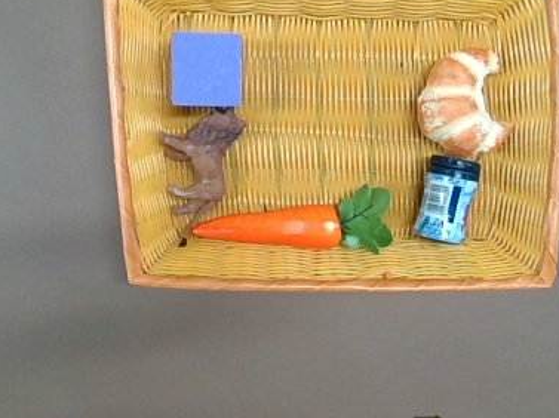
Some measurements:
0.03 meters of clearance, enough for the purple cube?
no
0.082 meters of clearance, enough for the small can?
yes
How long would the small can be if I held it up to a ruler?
~0.076 meters
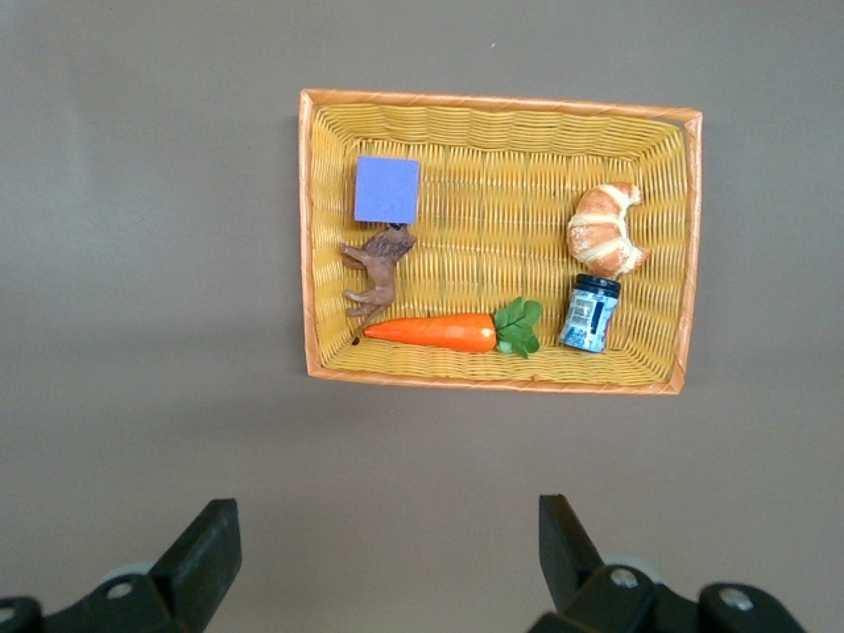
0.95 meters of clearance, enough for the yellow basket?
yes
